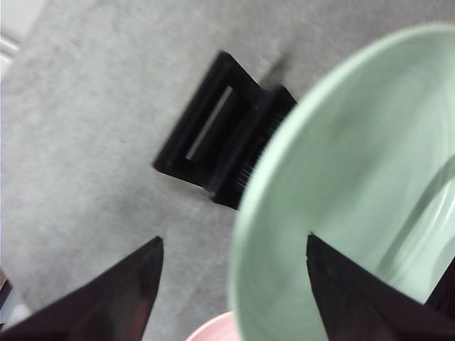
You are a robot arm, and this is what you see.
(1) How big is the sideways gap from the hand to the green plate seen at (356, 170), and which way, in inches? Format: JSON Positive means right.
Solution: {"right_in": 2.5}
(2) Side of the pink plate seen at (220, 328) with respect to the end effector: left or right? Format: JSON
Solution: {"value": "left"}
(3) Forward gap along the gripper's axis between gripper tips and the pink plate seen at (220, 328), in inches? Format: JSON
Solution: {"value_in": 4.2}
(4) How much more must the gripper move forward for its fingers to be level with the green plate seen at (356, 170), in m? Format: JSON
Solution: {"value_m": 0.049}
